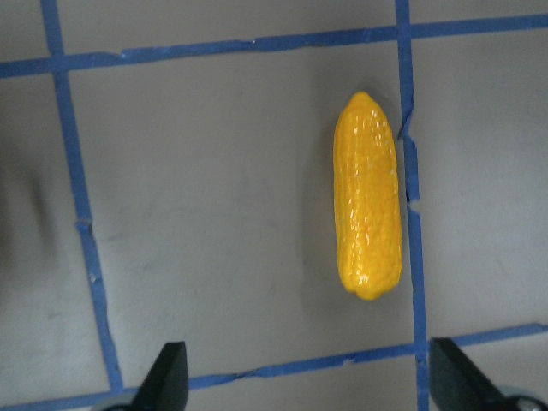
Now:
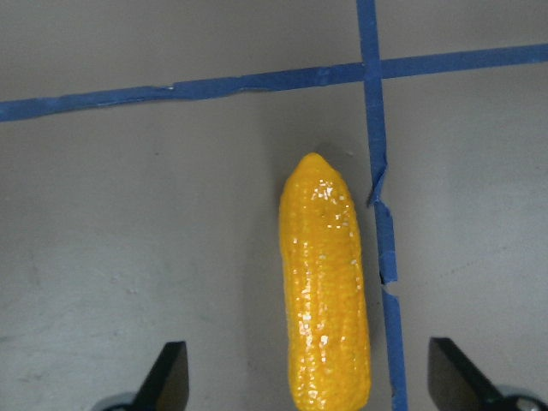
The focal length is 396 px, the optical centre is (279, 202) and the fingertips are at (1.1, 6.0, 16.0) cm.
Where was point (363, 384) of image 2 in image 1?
[397, 265]
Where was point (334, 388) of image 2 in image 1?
[376, 267]
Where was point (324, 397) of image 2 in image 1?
[368, 274]
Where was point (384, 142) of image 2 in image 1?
[411, 89]
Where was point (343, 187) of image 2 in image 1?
[384, 117]
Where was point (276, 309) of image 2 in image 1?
[326, 219]
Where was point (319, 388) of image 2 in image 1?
[365, 267]
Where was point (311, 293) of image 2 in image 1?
[360, 194]
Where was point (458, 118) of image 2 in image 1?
[469, 72]
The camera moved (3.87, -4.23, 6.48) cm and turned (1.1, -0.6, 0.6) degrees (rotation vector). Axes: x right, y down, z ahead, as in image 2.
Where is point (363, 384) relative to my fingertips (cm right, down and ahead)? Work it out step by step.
Match in image 1: (397, 265)
Lens distortion: small
Without the rotation = (397, 265) rotated by (-1.1, 0.6, -0.6) degrees = (403, 272)
Parallax in y = 272 − 384 = -112 px
Pixels from centre = 272 − 202 = 70 px
Depth = (focal length × move down − pixels from centre × move ahead) ÷ parallax = (396 × (-4.23) − 70 × 6.48) ÷ (-112) = (-1675.08 − 453.6) ÷ (-112) = -2128.68 ÷ (-112) = 19.0 cm
Right of the camera = (x − centre x) × depth ÷ focal length = (363 − 279) × 19.0 ÷ 396 = 4.0 cm
Down from the camera = (y − centre y) × depth ÷ focal length = (384 − 202) × 19.0 ÷ 396 = 8.7 cm
From the fingertips = (right, down, depth) − fingertips = (4.0, 8.7, 19.0) − (1.1, 6.0, 16.0) = (2.9, 2.7, 3.0) cm
Between the fingers? no
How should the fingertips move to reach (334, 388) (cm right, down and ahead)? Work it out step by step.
Match in image 1: (376, 267)
Lens distortion: small
Without the rotation = (376, 267) rotated by (-1.1, 0.6, -0.6) degrees = (381, 274)
Parallax in y = 274 − 388 = -114 px
Pixels from centre = 274 − 202 = 72 px
Depth = (focal length × move down − pixels from centre × move ahead) ÷ parallax = (396 × (-4.23) − 72 × 6.48) ÷ (-114) = (-1675.08 − 466.56) ÷ (-114) = -2141.64 ÷ (-114) = 18.8 cm
Right of the camera = (x − centre x) × depth ÷ focal length = (334 − 279) × 18.8 ÷ 396 = 2.6 cm
Down from the camera = (y − centre y) × depth ÷ focal length = (388 − 202) × 18.8 ÷ 396 = 8.8 cm
From the fingertips = (right, down, depth) − fingertips = (2.6, 8.8, 18.8) − (1.1, 6.0, 16.0) = (1.5, 2.8, 2.8) cm
Between the fingers? no
